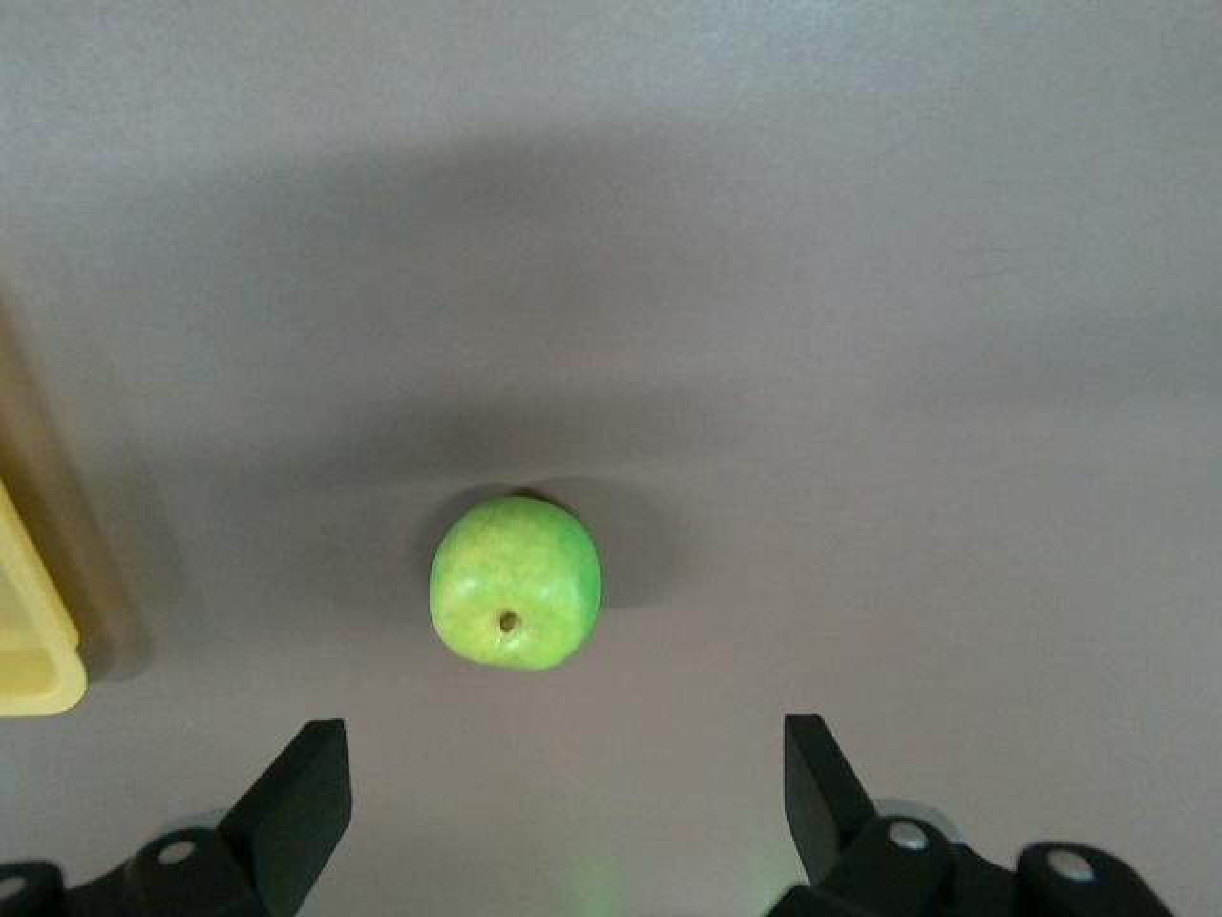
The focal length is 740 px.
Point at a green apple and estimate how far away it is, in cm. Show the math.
Location: (516, 581)
Edges: (504, 665), (528, 496)
Size in pixels = √((528 − 504)² + (665 − 496)²) = 171 px
Actual size ≈ 7.8 cm
Distance from the camera = focal length × actual size / size in pixels = 740 × 7.8 / 171 = 33.8 cm
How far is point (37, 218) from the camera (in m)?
0.320
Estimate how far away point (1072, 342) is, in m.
0.325
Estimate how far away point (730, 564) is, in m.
0.387
